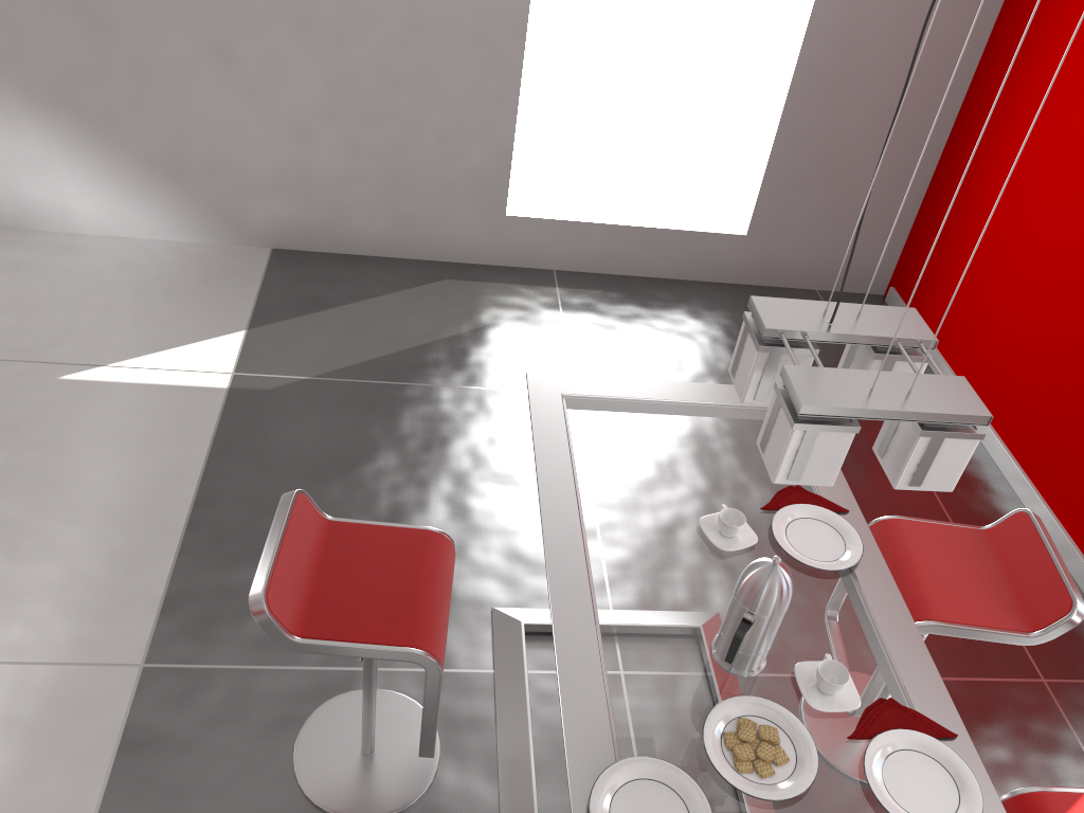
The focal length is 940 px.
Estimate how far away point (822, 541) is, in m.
2.192
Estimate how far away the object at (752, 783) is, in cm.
173.2
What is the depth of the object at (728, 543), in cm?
217.7
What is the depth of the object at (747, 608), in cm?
180.7
